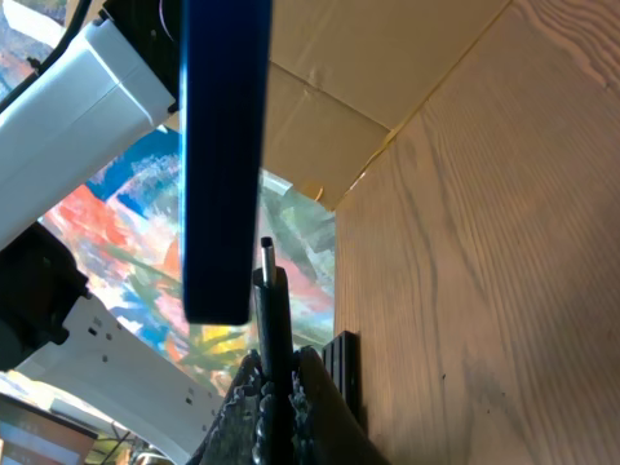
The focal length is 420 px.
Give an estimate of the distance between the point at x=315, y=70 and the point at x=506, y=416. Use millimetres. Looks like 581mm.
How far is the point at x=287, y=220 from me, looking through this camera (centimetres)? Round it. Roughly 96cm from the viewpoint.
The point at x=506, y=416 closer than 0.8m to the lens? yes
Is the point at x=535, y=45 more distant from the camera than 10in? yes
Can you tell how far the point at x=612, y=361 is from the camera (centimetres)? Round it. Its depth is about 30cm.
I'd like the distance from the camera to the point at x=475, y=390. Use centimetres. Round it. Maybe 38cm.
